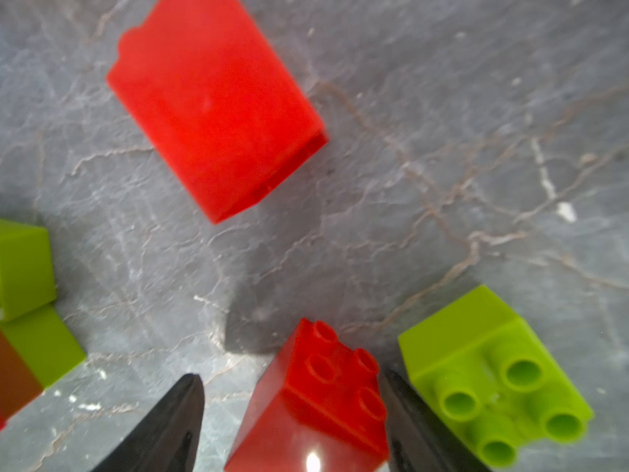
Operator: Depth to pixel (522,47), please. Report lengths in millimetres. A rough figure will do. Number only.
Robot: 72
Operator: Depth to pixel (227,446), please. Report lengths in millimetres. A rough figure will do. Number only.
Robot: 116
Operator: Depth to pixel (151,297), please. Report lengths in millimetres. A rough figure will do. Number only.
Robot: 103
Operator: Depth to pixel (504,435), please. Report lengths in millimetres. A rough figure will do. Number only.
Robot: 72
Operator: Depth to pixel (131,196), please. Report lengths in millimetres. A rough figure will do. Number only.
Robot: 93
Operator: Depth to pixel (69,338), please. Report lengths in millimetres. A rough figure will do. Number only.
Robot: 110
Operator: How far is pixel (504,435) from pixel (151,297) (millimetres)? A rough figure will do. Number only.
Robot: 121
